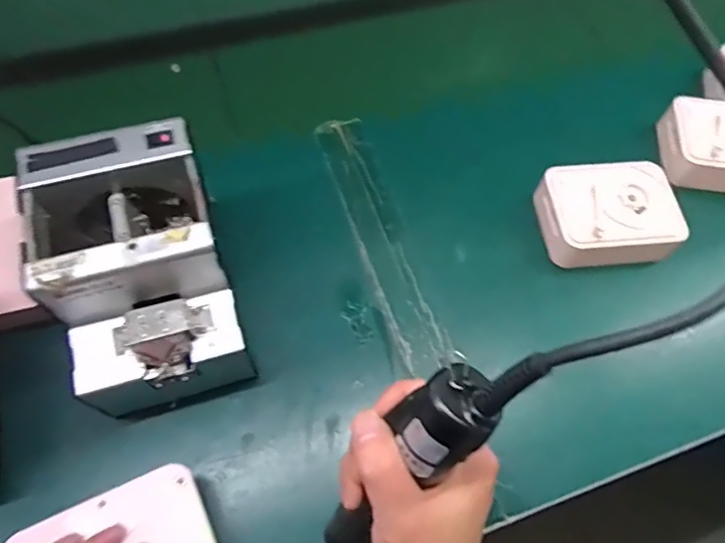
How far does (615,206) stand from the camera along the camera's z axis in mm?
541

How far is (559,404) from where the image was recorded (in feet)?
2.49

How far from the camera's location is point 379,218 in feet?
1.91

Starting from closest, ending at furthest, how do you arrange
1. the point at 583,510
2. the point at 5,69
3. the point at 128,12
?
the point at 5,69
the point at 128,12
the point at 583,510

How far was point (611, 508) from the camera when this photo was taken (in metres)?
1.27

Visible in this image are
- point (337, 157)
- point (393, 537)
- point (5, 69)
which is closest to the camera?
point (393, 537)

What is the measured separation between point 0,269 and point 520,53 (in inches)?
26.02

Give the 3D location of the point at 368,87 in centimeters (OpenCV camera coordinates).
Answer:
(0.9, -23.2, 69.7)

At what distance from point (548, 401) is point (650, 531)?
2.487 feet

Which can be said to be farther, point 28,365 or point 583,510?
point 583,510

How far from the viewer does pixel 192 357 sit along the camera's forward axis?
426 millimetres

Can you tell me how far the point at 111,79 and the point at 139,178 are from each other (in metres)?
0.36

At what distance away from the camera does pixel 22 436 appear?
0.46 m

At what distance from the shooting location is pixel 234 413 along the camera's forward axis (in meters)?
0.49

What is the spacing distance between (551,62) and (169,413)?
2.107 feet

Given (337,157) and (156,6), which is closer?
(337,157)

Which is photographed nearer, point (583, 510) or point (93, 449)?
point (93, 449)

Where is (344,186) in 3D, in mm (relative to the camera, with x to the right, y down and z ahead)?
(-19, -90, 586)

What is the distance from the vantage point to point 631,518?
4.134 ft

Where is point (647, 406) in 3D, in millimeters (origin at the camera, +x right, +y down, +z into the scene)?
(396, 187, 760)

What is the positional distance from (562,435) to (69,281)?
2.137 feet

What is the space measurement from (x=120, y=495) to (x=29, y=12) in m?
0.70

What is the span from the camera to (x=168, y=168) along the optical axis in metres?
0.44
